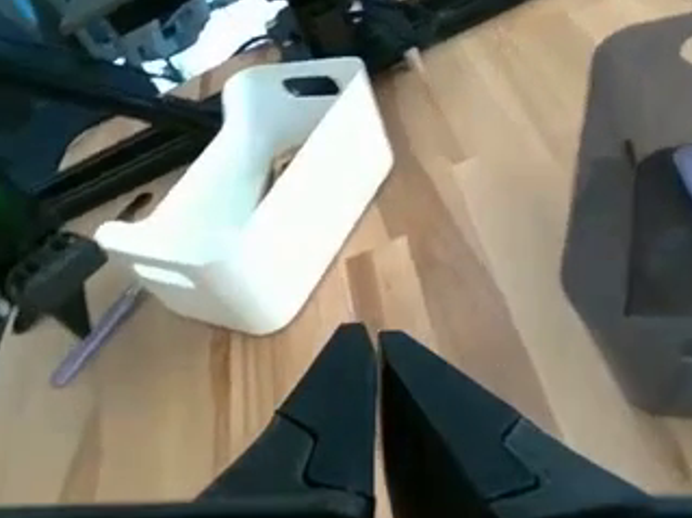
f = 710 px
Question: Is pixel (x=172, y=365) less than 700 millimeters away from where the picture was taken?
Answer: Yes.

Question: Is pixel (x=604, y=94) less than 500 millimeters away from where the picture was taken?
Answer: Yes.

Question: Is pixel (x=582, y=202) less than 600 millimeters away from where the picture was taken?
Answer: Yes.

